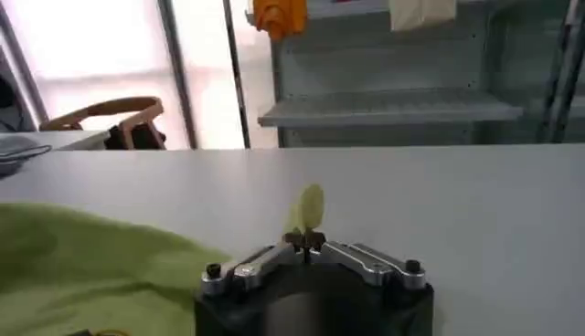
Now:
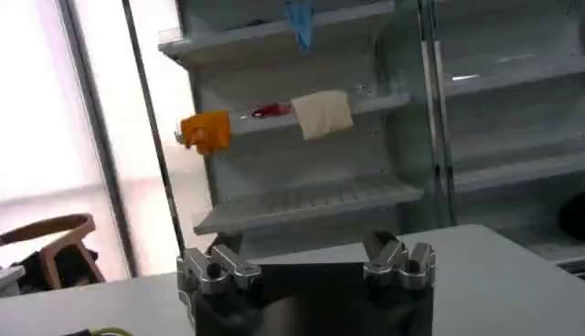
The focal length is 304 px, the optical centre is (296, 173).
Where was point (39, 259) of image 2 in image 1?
[118, 129]
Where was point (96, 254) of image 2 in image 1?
[164, 135]
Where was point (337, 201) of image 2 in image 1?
[415, 110]
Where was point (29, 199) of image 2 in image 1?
[105, 77]
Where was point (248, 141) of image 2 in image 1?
[321, 33]
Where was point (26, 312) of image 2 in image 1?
[113, 165]
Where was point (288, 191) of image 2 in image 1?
[357, 95]
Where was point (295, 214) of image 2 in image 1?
[366, 118]
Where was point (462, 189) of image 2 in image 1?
[579, 113]
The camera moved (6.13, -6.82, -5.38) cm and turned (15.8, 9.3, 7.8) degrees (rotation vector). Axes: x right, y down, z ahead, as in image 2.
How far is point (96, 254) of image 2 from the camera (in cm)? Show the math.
Match in image 1: (164, 135)
Lens distortion: small
With the camera's turn undone = (164, 135) rotated by (-15.8, -9.3, -7.8) degrees = (100, 244)
Shift in y = 244 − 254 = -10 px
Pixels from centre = 244 − 173 = 71 px
Depth = (focal length × move down − pixels from centre × move ahead) ÷ shift = (304 × (-6.82) − 71 × (-5.38)) ÷ (-10) = (-2073.28 − (-381.98)) ÷ (-10) = -1691.3 ÷ (-10) = 169.1 cm
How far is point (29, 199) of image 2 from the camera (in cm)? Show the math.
Match in image 1: (105, 77)
Lens distortion: small
With the camera's turn undone = (105, 77) rotated by (-15.8, -9.3, -7.8) degrees = (30, 190)
Shift in y = 190 − 199 = -9 px, too small to triangulate
Estimated depth ≈ 188.5 cm
